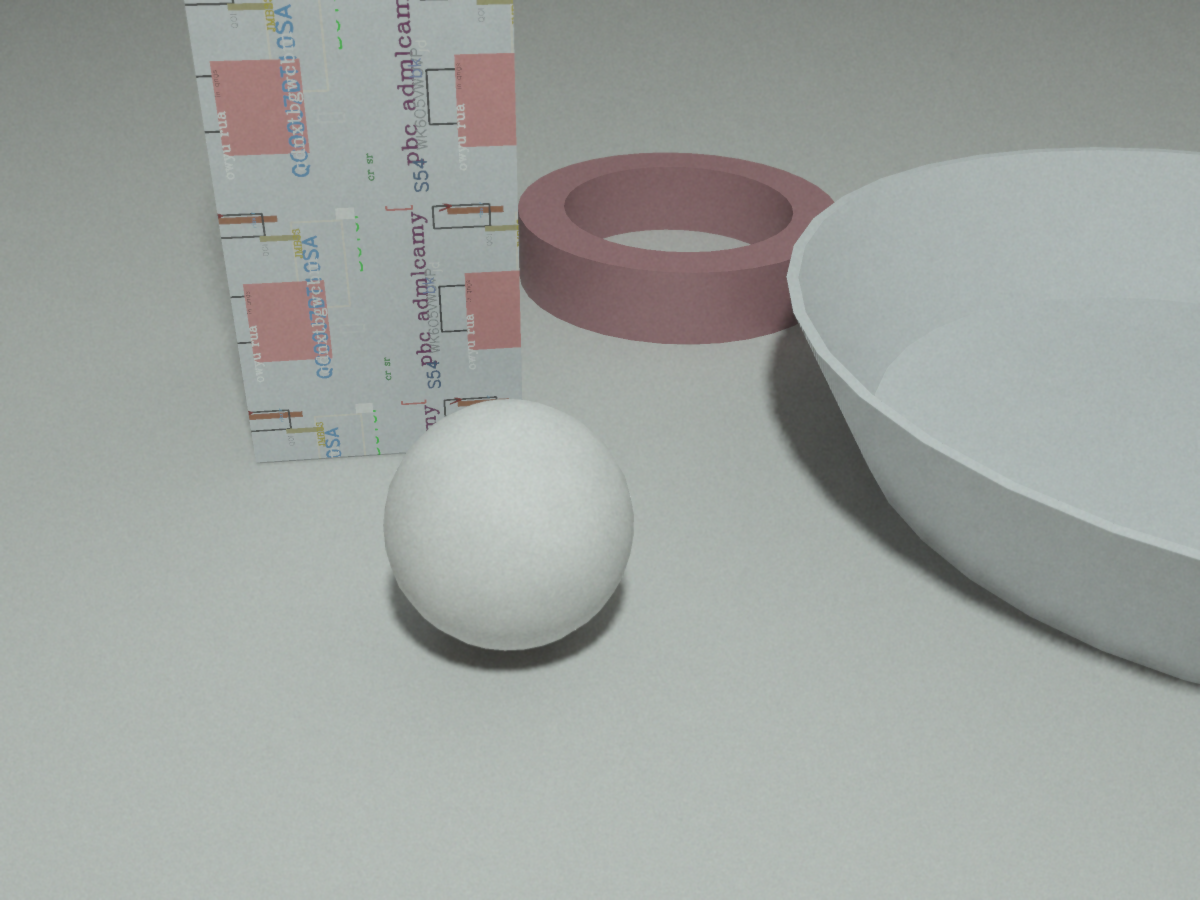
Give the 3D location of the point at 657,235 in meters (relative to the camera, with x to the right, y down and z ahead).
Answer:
(0.021, -0.078, 0.465)

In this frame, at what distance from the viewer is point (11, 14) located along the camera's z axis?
72.6cm

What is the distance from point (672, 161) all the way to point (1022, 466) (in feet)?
0.625

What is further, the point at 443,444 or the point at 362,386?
the point at 362,386

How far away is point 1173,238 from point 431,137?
255 millimetres

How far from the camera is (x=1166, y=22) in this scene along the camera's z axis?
2.440 feet

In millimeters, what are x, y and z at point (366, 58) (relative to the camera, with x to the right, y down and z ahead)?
(-52, -86, 282)

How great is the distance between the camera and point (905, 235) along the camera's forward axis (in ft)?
1.281

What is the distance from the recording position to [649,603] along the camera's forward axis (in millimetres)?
286

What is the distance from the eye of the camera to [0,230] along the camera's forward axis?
1.514 feet

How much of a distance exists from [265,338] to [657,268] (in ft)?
0.405

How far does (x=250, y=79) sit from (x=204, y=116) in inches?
0.53

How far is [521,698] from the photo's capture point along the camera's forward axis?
0.853ft

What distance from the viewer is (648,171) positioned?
45.7cm

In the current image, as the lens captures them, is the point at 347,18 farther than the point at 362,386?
No

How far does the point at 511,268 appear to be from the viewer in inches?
12.35

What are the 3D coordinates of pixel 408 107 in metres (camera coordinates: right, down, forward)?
(-0.043, -0.077, 0.289)

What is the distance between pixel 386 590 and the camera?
0.289m

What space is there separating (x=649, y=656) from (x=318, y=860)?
81mm

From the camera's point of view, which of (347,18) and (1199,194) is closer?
(347,18)

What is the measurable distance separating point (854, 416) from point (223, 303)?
0.219m

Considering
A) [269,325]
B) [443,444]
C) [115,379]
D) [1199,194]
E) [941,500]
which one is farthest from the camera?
[1199,194]

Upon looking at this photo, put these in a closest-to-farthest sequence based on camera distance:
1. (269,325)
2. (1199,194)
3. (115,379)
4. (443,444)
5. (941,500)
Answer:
(443,444)
(941,500)
(269,325)
(115,379)
(1199,194)
